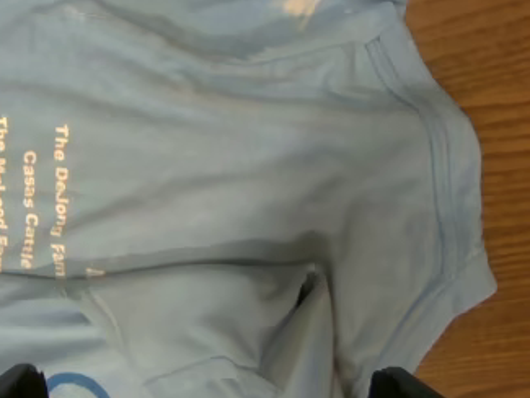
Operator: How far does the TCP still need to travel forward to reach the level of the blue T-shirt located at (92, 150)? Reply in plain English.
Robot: The blue T-shirt is 8.9 inches ahead.
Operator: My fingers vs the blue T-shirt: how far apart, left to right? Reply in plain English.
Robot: Best guess: 2.7 inches to the left.
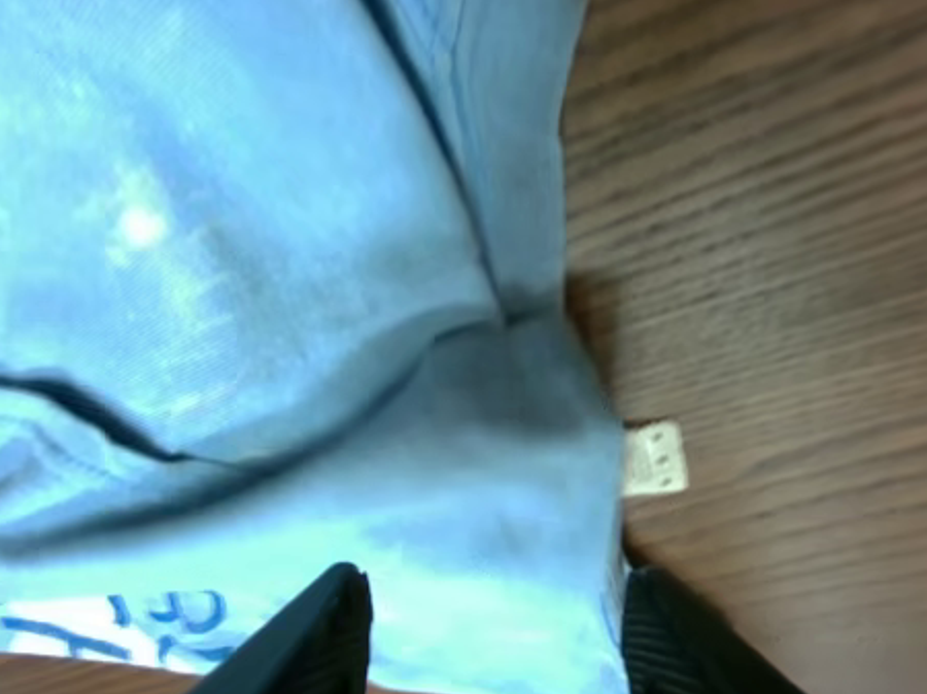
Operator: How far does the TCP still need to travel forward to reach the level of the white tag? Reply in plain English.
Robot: The white tag is 2.9 inches ahead.
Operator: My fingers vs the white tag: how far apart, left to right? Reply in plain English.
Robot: Best guess: 1.6 inches to the right.
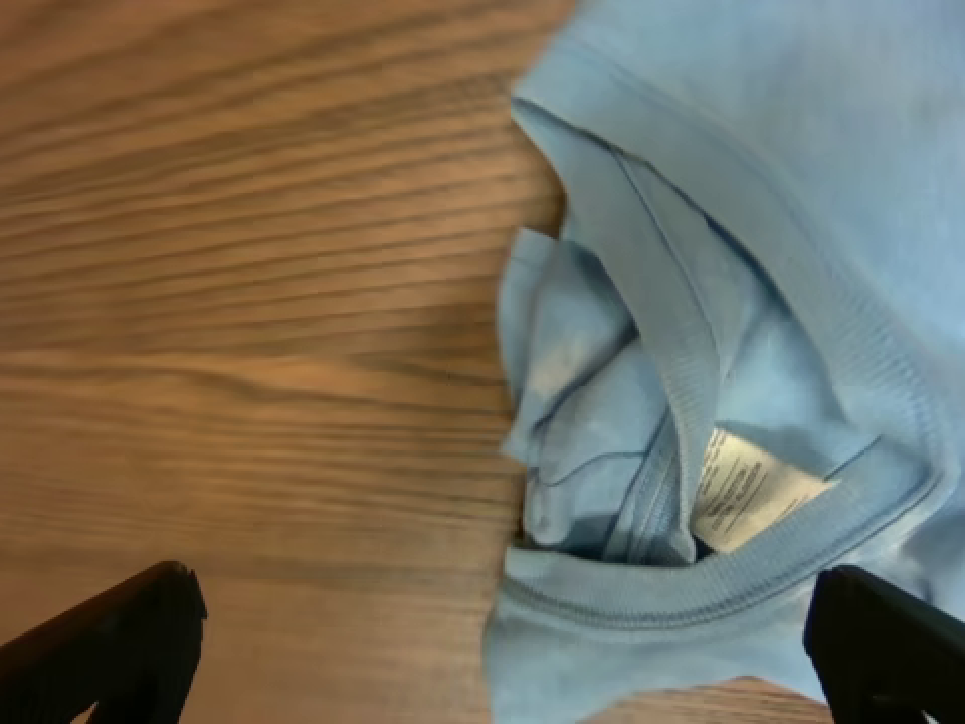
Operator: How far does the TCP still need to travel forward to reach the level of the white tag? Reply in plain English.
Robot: The white tag is 3.8 inches ahead.
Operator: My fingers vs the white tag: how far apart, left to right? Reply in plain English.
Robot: Best guess: 3.1 inches to the right.
